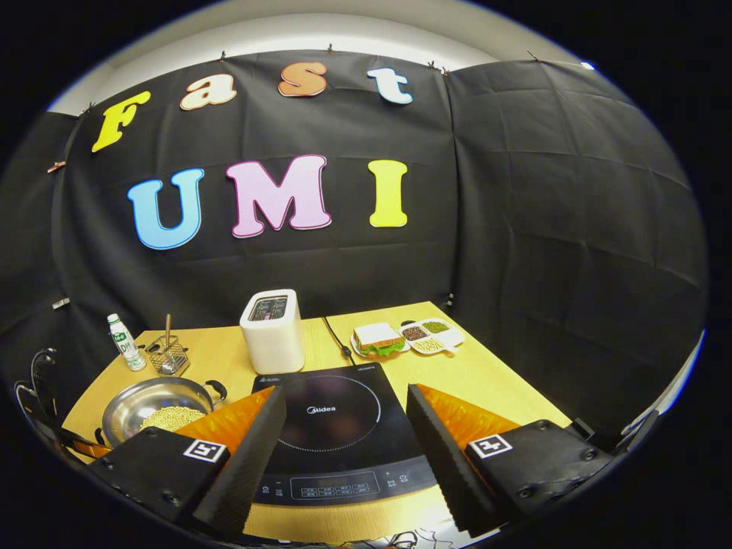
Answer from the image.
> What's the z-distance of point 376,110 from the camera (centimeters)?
85.0
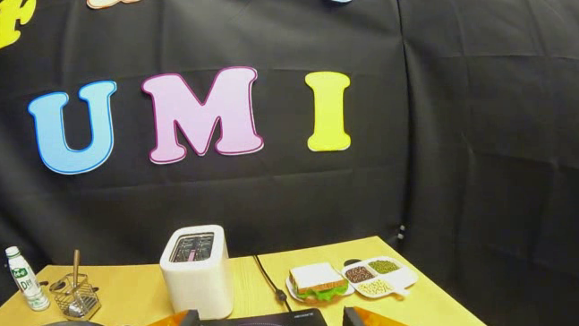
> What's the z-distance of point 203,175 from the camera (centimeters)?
89.1
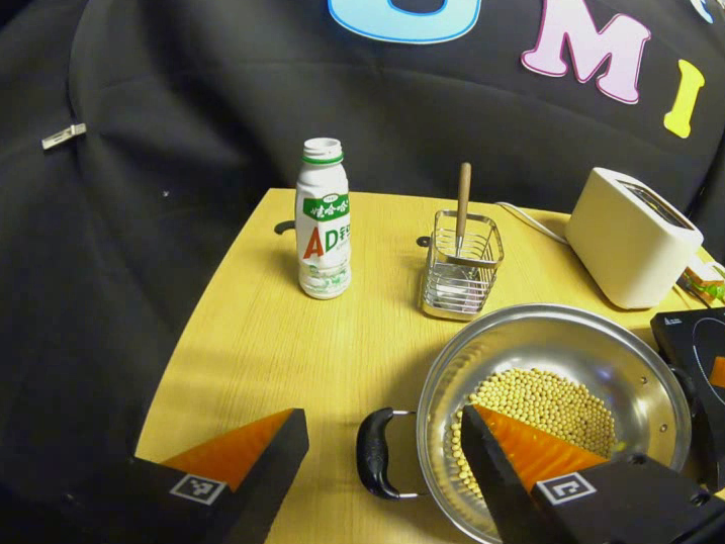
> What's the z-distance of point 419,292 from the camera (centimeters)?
40.1
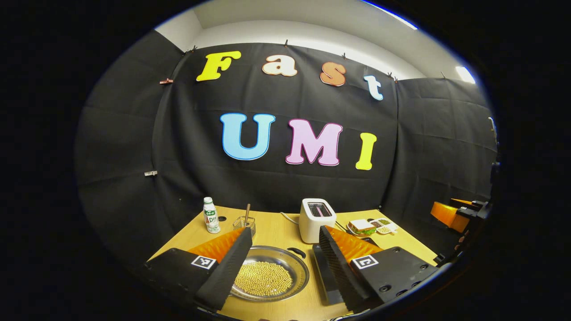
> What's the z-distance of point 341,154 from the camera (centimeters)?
89.7
